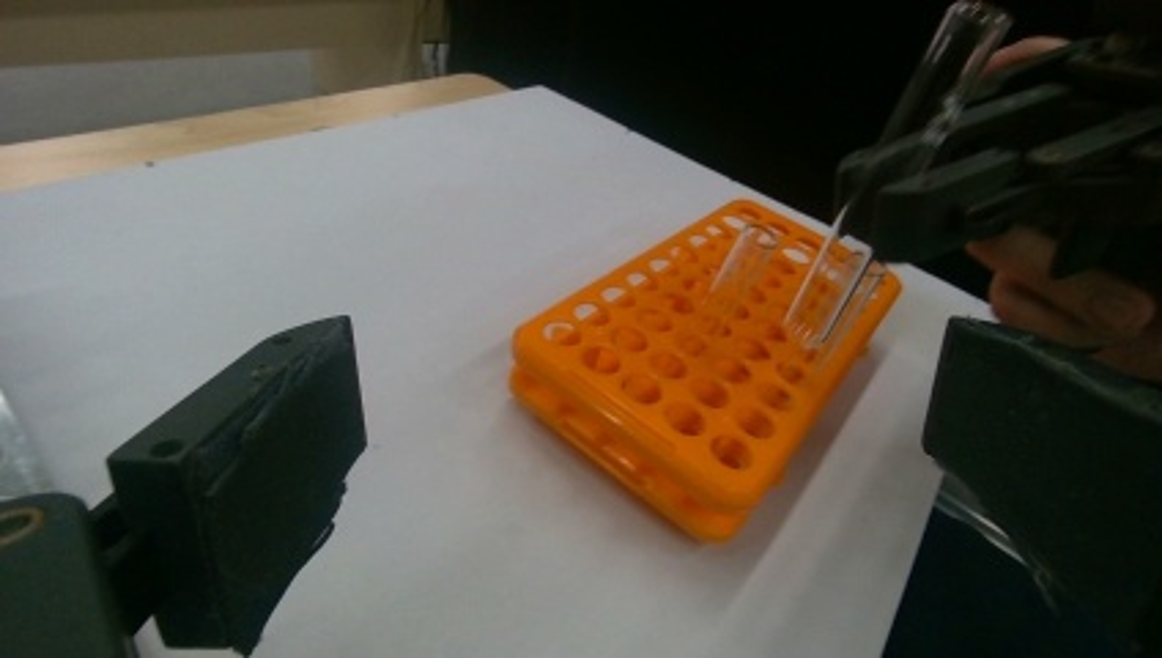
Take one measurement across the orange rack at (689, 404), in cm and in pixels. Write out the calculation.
True size ≈ 12.1 cm
Edges: (601, 280), (812, 418)
Apparent size = √((812 - 601)² + (418 - 280)²) = 252 px
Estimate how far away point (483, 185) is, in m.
0.466
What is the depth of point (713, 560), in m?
0.254
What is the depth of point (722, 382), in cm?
26.8
